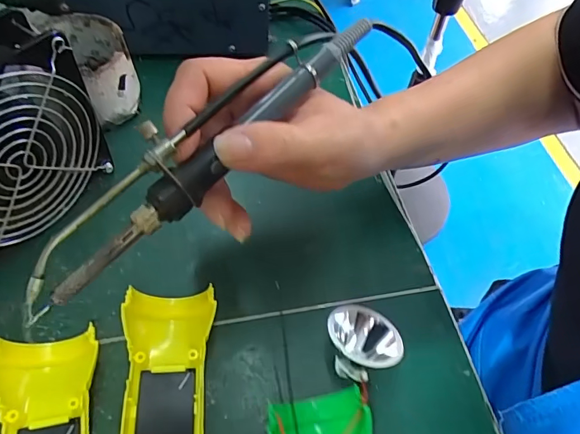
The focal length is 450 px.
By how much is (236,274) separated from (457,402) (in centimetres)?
15.3

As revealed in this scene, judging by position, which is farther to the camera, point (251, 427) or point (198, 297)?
point (198, 297)

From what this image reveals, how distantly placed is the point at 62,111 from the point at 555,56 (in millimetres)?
327

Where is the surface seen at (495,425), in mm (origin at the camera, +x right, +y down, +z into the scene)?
(118, 120, 257)

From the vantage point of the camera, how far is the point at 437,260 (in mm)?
1234

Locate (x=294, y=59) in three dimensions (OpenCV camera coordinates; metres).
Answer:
(0.002, -0.077, 0.219)

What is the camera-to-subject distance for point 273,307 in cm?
28.7

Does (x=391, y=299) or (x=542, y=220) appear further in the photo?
(x=542, y=220)

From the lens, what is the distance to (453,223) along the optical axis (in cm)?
125.2

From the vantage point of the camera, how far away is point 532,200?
1.21 meters

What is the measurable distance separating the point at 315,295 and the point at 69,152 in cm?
18.5

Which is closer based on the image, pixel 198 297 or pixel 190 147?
pixel 190 147

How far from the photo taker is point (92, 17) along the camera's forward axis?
35.4cm

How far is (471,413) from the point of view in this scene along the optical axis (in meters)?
0.26

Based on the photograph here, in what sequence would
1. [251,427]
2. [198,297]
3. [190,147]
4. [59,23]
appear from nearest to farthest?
1. [190,147]
2. [251,427]
3. [198,297]
4. [59,23]

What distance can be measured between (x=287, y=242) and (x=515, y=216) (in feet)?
3.63

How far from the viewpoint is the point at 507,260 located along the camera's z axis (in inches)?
48.09

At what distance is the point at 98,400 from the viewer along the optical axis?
0.25 meters

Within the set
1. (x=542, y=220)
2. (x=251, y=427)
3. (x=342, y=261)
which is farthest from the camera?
(x=542, y=220)

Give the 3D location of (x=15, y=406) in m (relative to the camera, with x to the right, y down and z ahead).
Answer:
(-0.138, 0.096, 0.225)

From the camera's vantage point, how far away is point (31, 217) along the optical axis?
0.944 ft

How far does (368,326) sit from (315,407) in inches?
2.12

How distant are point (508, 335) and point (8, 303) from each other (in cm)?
34.5
